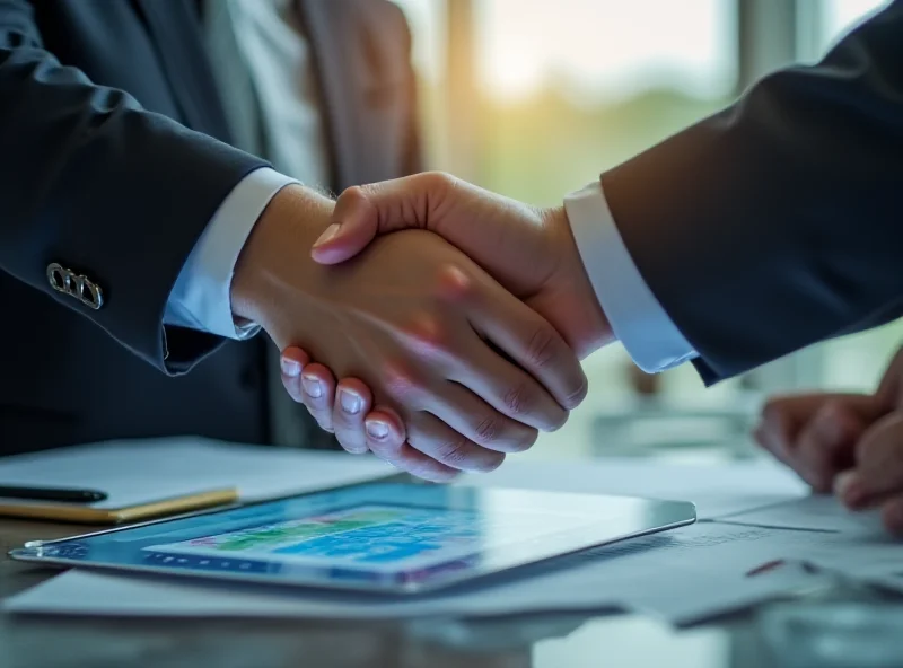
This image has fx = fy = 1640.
farther from viewpoint the tablet vs point (726, 233):
point (726, 233)
the white shirt cuff at (623, 287) distance to camera:
71.6 cm
measured distance the white shirt cuff at (623, 287) to the tablet at (371, 535):
18.4 cm
